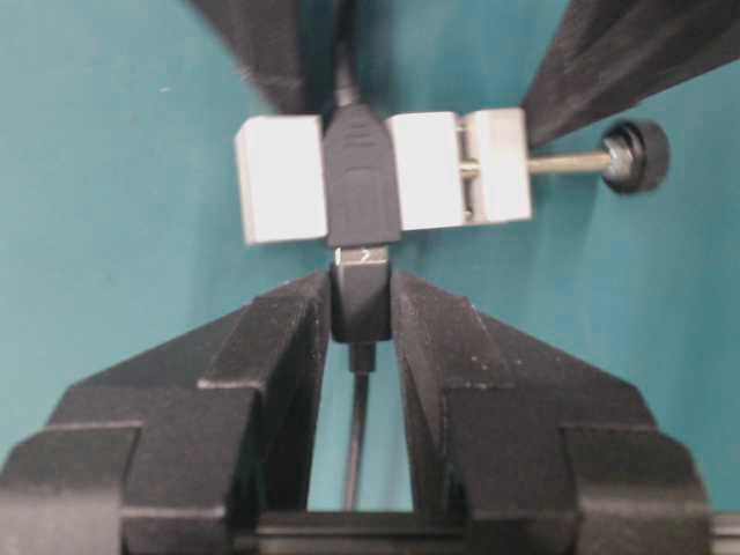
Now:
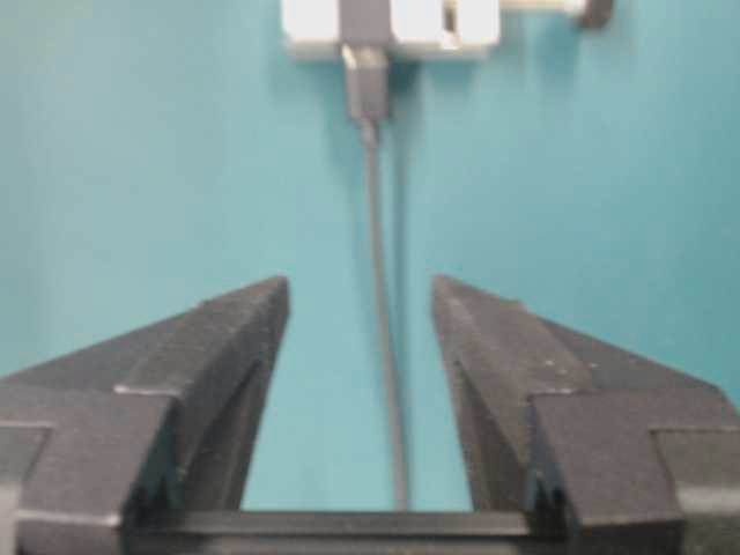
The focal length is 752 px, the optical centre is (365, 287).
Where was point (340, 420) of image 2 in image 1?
out of view
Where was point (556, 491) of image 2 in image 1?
on the gripper
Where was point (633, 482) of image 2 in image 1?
on the gripper
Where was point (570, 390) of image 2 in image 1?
on the gripper
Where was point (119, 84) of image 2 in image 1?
out of view
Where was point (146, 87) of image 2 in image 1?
out of view
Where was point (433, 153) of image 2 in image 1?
hidden
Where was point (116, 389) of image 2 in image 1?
on the gripper
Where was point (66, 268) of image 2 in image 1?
out of view
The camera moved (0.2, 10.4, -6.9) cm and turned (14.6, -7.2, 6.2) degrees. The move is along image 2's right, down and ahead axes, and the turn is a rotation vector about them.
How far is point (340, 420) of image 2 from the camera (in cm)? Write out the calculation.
In image 1: out of view, so can't triangulate
Depth: about 25.2 cm
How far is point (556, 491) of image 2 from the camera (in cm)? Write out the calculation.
In image 1: it moves with the camera, so can't triangulate
Depth: about 7.7 cm
